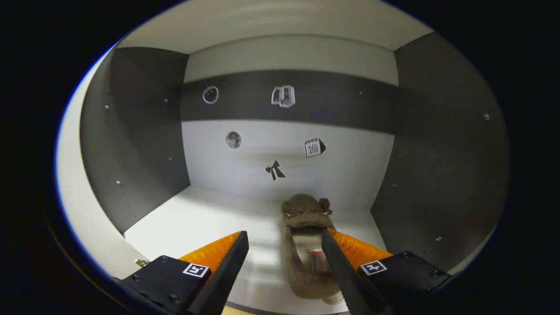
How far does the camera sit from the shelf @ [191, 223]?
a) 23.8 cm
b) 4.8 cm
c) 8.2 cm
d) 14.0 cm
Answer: a) 23.8 cm
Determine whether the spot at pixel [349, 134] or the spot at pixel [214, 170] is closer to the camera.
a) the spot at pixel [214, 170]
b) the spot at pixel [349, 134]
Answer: b) the spot at pixel [349, 134]
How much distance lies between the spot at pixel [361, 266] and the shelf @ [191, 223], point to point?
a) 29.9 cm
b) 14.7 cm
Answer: a) 29.9 cm
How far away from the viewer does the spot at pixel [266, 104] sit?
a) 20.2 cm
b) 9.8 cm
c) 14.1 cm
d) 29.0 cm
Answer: d) 29.0 cm
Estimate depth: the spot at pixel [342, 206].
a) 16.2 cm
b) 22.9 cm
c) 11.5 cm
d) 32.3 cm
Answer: d) 32.3 cm
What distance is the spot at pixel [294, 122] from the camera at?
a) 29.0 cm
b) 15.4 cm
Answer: a) 29.0 cm
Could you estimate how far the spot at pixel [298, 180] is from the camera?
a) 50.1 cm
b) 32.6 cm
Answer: b) 32.6 cm
